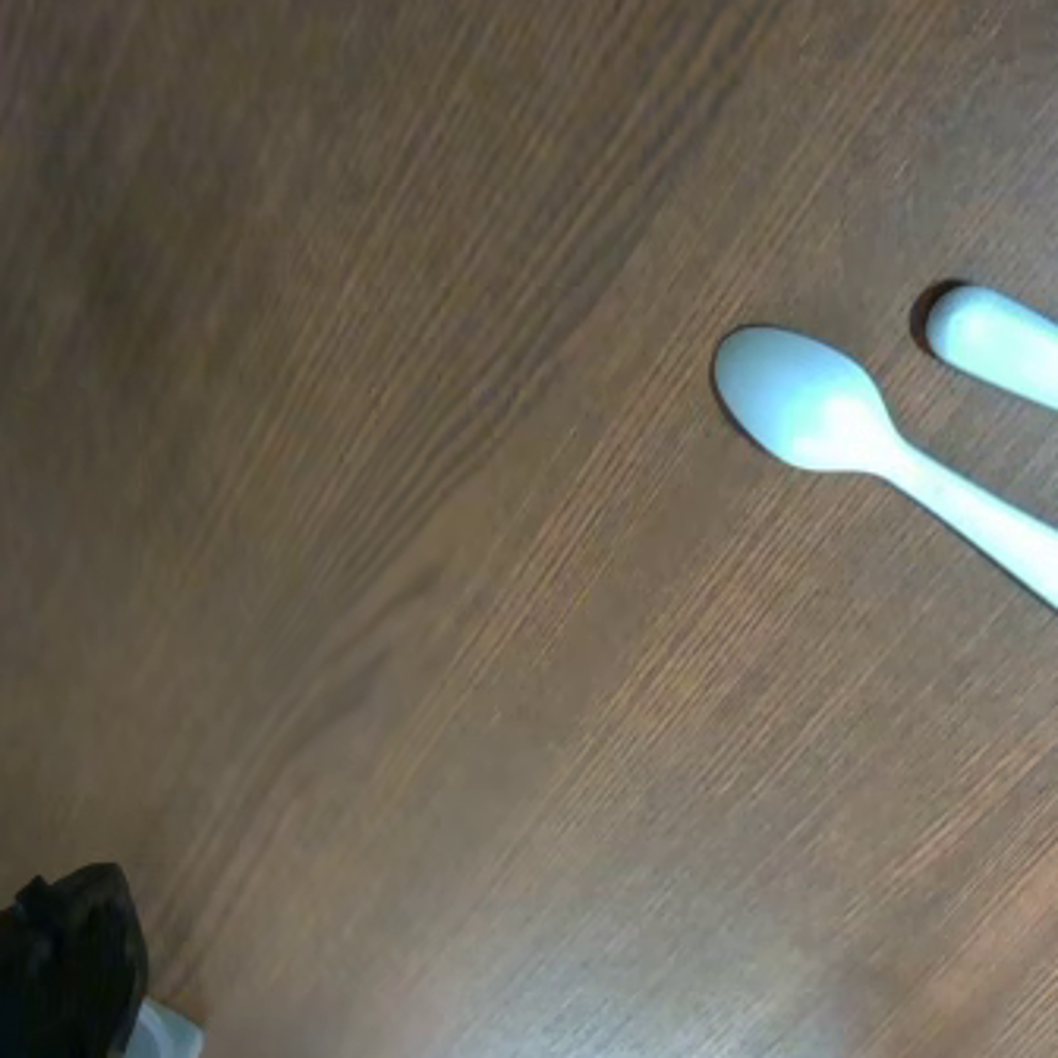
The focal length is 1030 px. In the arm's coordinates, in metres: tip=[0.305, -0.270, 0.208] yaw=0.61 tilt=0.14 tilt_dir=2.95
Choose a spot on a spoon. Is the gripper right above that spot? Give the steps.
Spoon: pixel (801, 395)
Where the gripper would land: (710, 429)
Error right in the picture ≈ 0.025 m
Error up in the picture ≈ 0.013 m
Picture right, in the arm's axes = (cos(yaw), sin(yaw)) = (cos(0.61), sin(0.61)) = (0.820, 0.573)
Picture up, in the arm's axes = (-sin(yaw), cos(yaw)) = (-0.573, 0.820)
Move = error right × picture right + error up × picture up = 0.025 × (0.820, 0.573) + 0.013 × (-0.573, 0.820) = (0.013, 0.025) m
New position = tip + move = (0.305, -0.270) + (0.013, 0.025) = (0.318, -0.245) m
Distance to move = √(0.013² + 0.025²) = 0.028 m
Lined up (within 0.02 m)? 0.028 ≥ 0.02, so no
